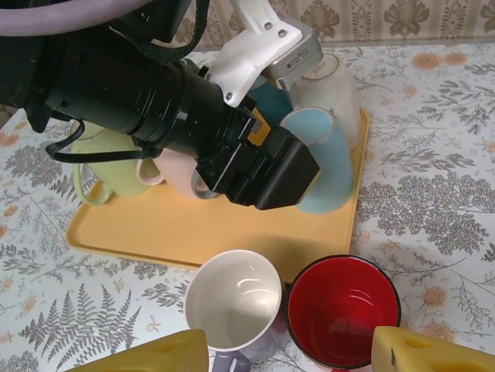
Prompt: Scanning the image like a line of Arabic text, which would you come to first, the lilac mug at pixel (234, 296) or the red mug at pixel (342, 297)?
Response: the red mug

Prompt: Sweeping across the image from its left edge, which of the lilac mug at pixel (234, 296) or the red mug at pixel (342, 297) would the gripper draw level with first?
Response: the lilac mug

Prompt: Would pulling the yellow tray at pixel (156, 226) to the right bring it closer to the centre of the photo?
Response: yes

